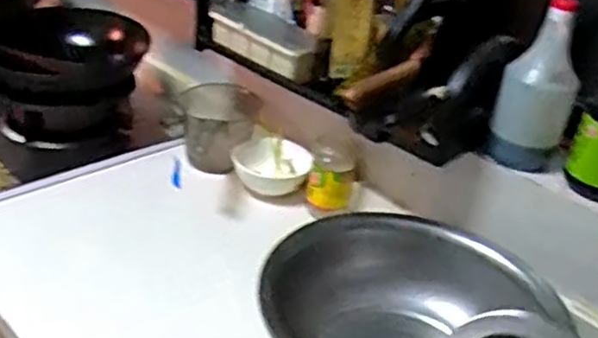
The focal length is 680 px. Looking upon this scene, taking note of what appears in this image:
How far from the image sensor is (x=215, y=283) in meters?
1.232

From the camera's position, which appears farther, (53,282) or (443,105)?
(53,282)

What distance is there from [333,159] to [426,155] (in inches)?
6.67

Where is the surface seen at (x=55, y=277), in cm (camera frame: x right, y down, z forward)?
(-44.8, 20.0, 124.1)

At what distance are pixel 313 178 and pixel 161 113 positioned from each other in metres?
0.326

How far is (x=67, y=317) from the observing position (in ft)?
4.199

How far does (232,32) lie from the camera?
1088 millimetres

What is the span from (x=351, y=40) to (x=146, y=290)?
623mm

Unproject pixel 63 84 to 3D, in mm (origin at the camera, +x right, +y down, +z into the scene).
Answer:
(-390, -140, 1114)

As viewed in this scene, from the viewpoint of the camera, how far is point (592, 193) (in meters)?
0.840

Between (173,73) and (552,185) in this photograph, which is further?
(173,73)

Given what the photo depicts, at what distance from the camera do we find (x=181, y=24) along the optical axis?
4.908 feet

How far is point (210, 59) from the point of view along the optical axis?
1380mm

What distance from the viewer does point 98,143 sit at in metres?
1.139

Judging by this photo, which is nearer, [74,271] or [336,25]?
[336,25]

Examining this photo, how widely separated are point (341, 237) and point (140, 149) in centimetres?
45.1

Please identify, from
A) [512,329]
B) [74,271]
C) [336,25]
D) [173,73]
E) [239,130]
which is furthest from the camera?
[173,73]

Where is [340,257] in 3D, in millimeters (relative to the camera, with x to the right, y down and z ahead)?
(51, 109, 852)

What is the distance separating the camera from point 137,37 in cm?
121.7

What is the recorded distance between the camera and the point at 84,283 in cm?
125.1

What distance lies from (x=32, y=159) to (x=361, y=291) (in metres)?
0.608

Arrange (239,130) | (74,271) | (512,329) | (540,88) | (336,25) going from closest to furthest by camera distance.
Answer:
(512,329) < (540,88) < (336,25) < (239,130) < (74,271)

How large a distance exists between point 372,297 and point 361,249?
0.061 m
